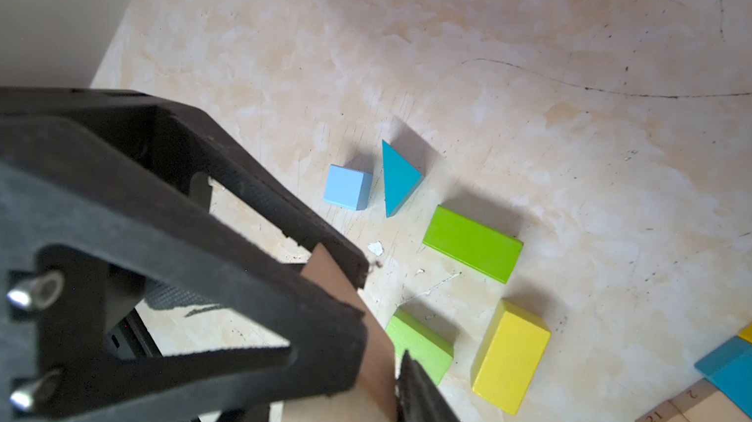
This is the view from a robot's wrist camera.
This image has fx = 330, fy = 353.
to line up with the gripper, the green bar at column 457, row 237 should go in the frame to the left.
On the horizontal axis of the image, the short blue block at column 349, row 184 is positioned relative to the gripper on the right.
